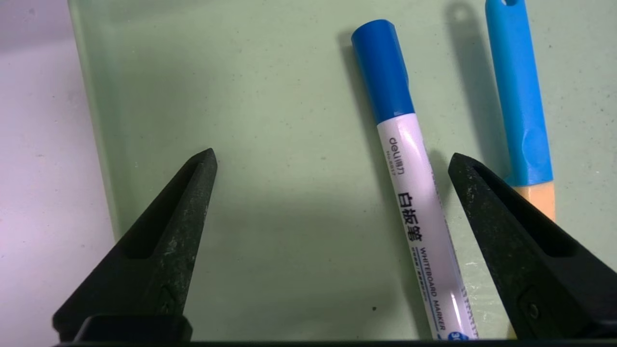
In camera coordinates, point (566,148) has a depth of 13.5 cm.
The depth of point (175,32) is 13.1 cm.
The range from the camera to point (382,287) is 13.0 cm.
